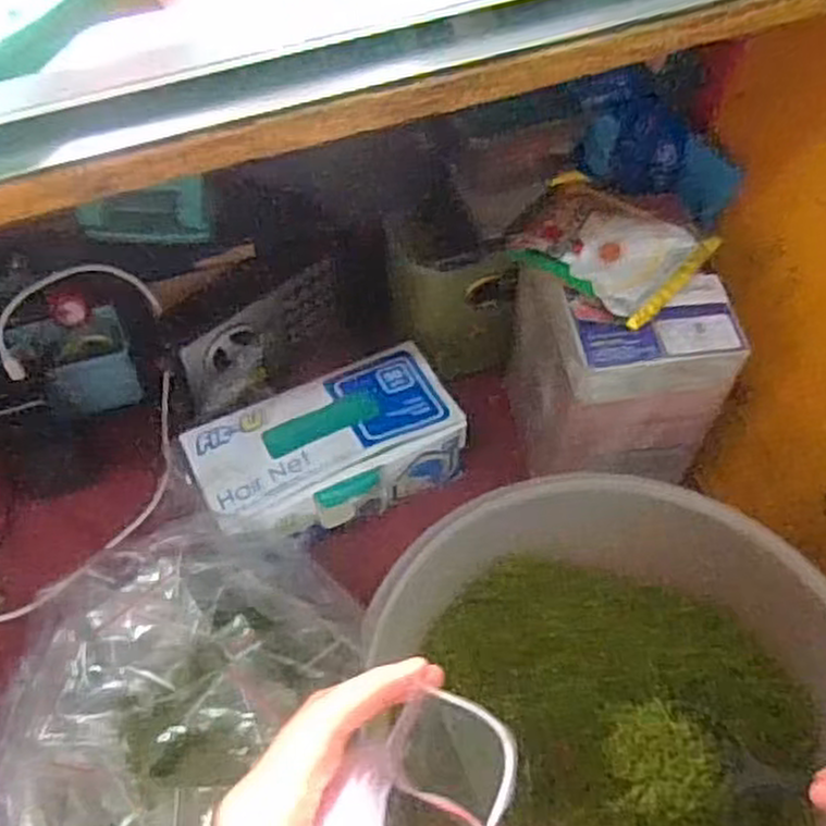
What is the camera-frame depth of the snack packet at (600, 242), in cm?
56.3
